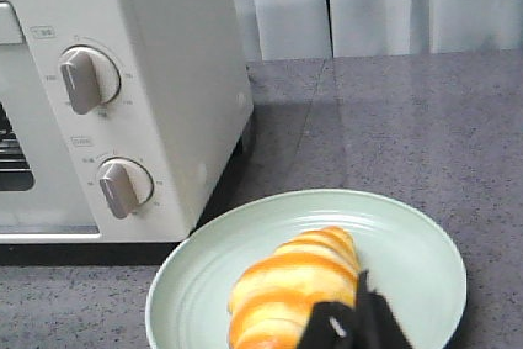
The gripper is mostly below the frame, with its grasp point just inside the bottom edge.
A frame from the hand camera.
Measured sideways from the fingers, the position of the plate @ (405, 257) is 4.0 cm right.
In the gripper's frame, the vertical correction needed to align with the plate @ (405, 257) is 12.3 cm down.
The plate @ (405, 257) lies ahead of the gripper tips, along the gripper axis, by 27.0 cm.
